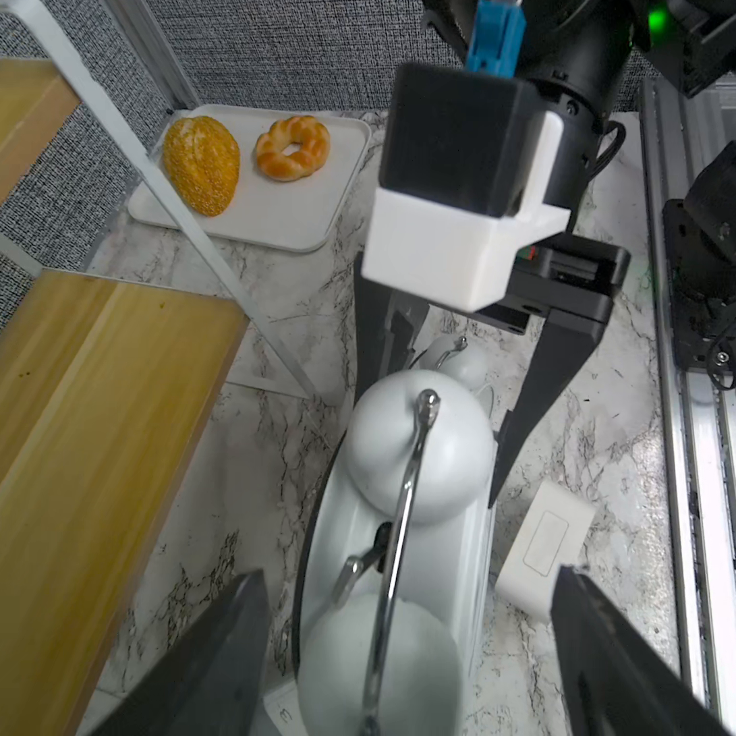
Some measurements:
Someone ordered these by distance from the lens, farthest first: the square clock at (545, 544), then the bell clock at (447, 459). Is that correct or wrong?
correct
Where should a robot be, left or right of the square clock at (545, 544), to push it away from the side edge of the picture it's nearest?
right
